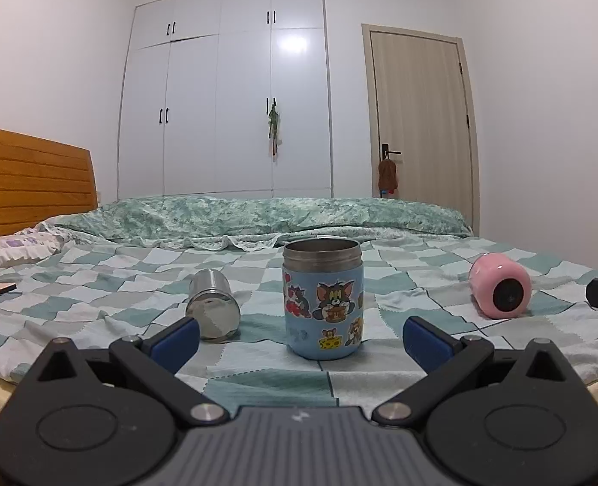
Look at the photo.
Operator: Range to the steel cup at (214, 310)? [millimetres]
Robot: around 352 millimetres
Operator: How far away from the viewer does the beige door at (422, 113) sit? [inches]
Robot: around 89.1 inches
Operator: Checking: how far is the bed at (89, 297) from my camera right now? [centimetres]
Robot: around 50.1 centimetres
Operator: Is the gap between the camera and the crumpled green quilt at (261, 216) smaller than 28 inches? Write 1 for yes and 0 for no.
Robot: 0
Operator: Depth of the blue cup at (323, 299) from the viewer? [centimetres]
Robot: around 28.8 centimetres
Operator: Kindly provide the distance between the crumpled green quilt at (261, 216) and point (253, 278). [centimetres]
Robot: around 56.3 centimetres
